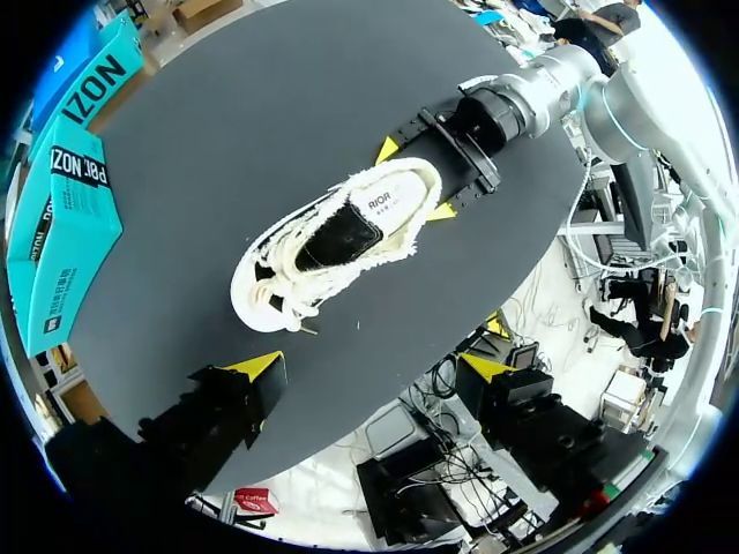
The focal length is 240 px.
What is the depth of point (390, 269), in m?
0.294
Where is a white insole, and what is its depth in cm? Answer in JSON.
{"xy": [388, 202], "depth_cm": 26.0}
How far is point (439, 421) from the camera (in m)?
1.008
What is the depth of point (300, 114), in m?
0.257
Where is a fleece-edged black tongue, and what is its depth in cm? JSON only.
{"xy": [348, 236], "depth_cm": 18.8}
